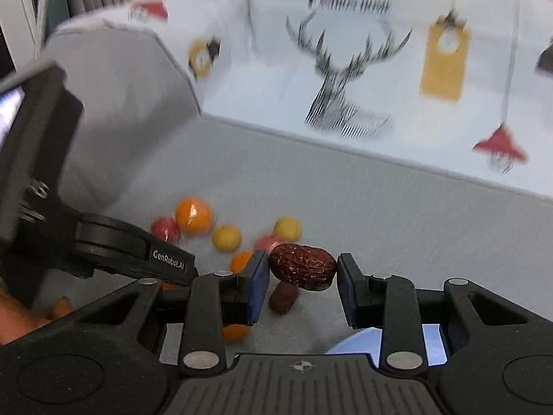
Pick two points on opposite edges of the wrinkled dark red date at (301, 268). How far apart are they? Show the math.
Real span ~ 1.7 cm
Endpoints: (298, 286), (306, 246)
Apparent span = sqrt((306 - 298)**2 + (286 - 246)**2) = 41 px
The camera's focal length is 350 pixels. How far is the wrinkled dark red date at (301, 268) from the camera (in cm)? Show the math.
Distance = focal length * real span / apparent span = 350 * 1.7 / 41 = 14.5 cm
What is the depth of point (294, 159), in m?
0.430
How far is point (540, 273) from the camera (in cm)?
29.2
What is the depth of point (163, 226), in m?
0.323
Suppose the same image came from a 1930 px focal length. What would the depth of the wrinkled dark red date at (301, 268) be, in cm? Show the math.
Distance = focal length * real span / apparent span = 1930 * 1.7 / 41 = 80.0 cm
